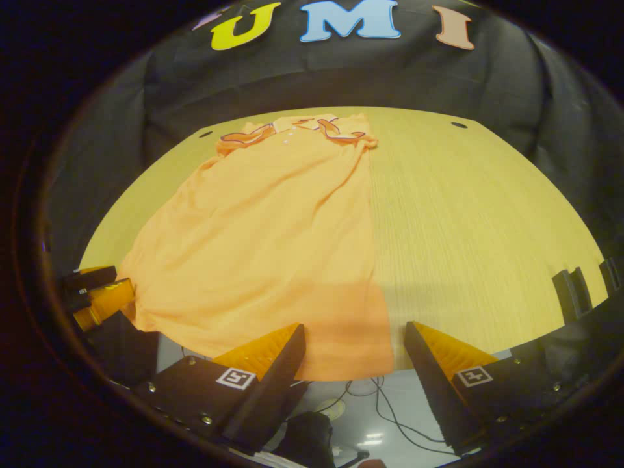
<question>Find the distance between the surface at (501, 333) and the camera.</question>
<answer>101 mm</answer>
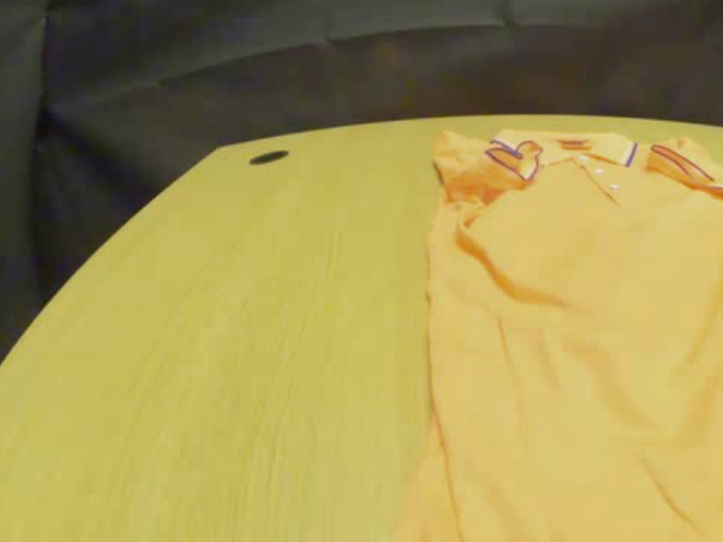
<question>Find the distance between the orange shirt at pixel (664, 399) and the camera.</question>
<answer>184 mm</answer>
